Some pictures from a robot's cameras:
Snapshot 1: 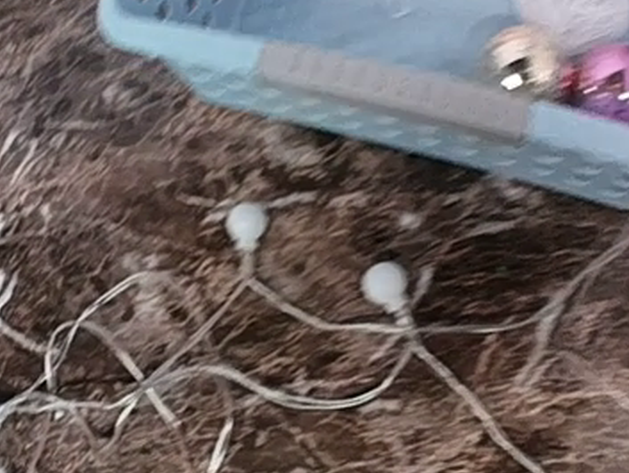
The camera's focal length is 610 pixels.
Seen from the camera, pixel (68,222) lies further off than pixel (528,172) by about 4.9cm.
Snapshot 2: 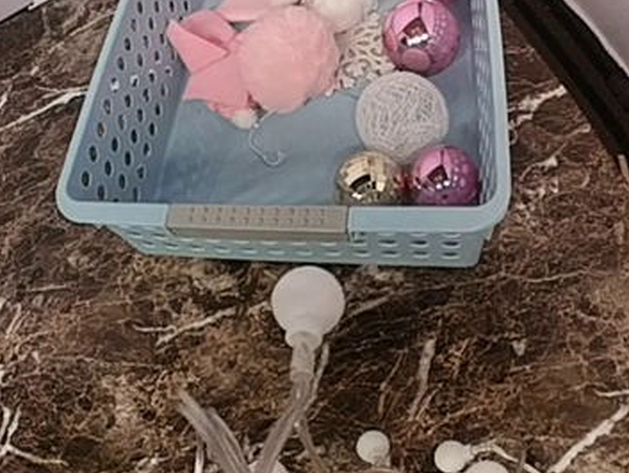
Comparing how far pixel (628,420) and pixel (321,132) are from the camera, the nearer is pixel (628,420).
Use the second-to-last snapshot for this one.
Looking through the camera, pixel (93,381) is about 24.8cm away.
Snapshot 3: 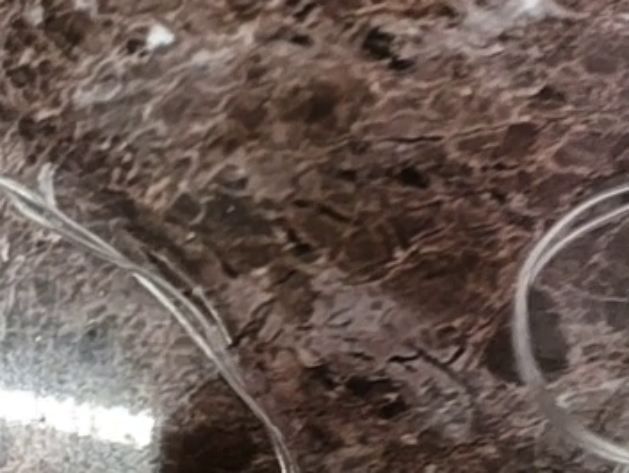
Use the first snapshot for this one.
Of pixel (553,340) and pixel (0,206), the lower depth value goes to pixel (553,340).
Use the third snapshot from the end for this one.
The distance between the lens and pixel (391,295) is 22.9cm.
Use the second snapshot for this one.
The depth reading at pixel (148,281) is 34.6cm.
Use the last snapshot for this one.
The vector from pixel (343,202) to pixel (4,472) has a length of 8.2cm.
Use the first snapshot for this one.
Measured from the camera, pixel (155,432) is 23.9cm away.
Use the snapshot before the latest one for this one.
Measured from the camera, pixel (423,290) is 31.4cm away.
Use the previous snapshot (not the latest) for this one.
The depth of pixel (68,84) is 42.6cm.
